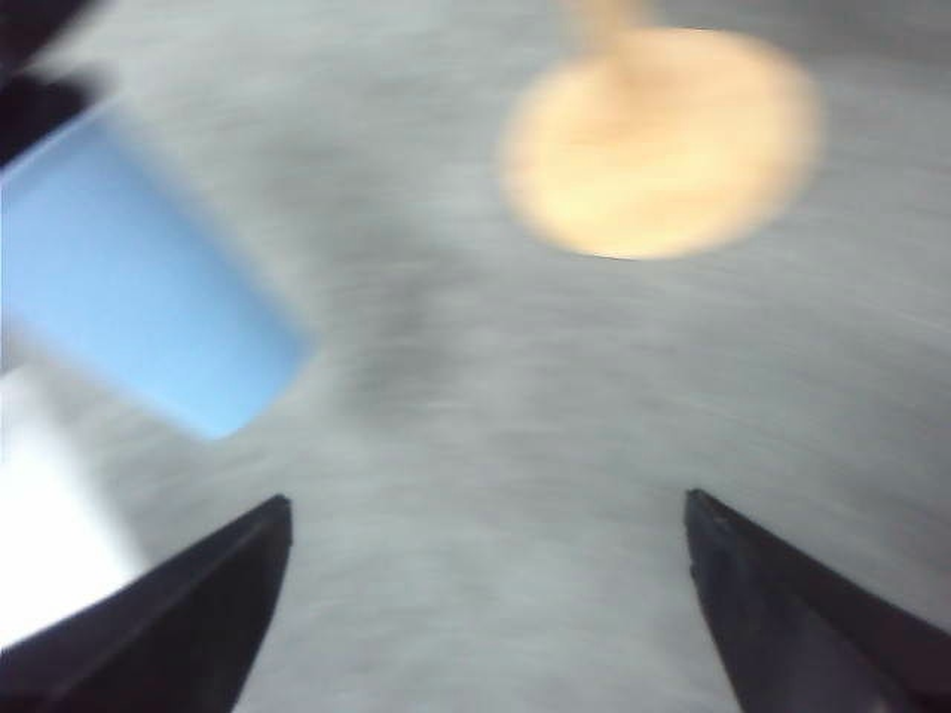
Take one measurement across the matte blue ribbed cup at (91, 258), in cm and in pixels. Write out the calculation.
Real size ~ 10.9 cm
Edges: (8, 167), (241, 425)
Size in pixels = sqrt((241 - 8)**2 + (425 - 167)**2) = 348 px
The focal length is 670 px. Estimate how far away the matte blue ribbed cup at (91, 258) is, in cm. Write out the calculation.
Distance from the camera = focal length * real size / size in pixels = 670 * 10.9 / 348 = 21.0 cm
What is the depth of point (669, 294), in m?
0.32
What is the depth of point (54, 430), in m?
0.45
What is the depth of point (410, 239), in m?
0.41
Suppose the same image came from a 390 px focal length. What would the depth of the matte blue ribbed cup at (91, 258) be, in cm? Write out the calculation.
Distance from the camera = focal length * real size / size in pixels = 390 * 10.9 / 348 = 12.2 cm
